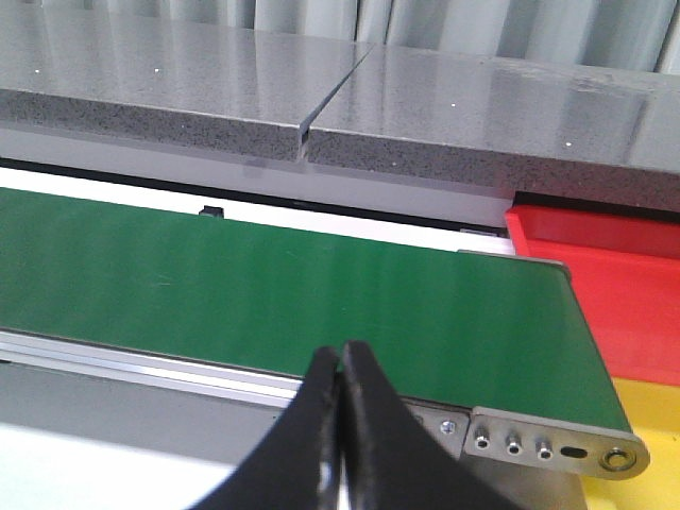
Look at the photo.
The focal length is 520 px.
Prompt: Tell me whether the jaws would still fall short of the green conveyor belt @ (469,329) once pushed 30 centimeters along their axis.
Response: No

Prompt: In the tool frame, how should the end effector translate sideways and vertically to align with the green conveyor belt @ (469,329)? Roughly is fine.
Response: Right: 0.07 meters, down: 0.08 meters

